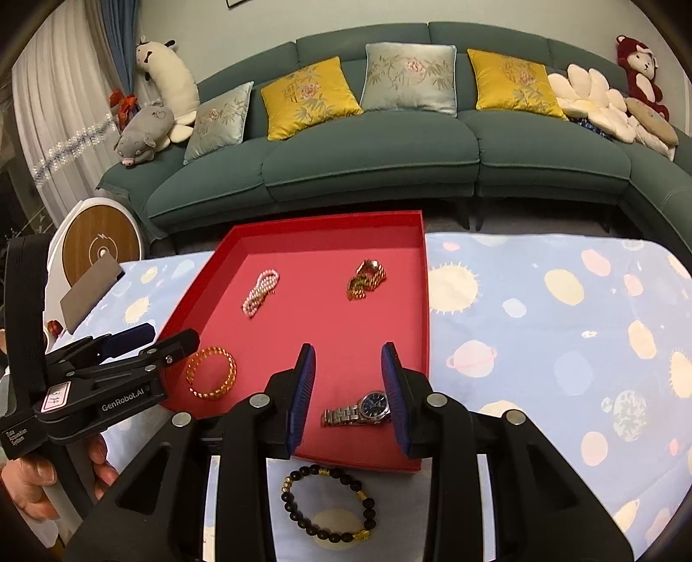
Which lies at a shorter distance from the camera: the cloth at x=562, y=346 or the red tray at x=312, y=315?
the cloth

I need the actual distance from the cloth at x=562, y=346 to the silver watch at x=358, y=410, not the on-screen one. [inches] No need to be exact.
7 in

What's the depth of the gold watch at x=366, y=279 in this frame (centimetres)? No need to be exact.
26 cm

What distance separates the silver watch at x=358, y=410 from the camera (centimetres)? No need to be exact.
17 cm

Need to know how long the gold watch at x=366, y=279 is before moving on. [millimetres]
46 mm

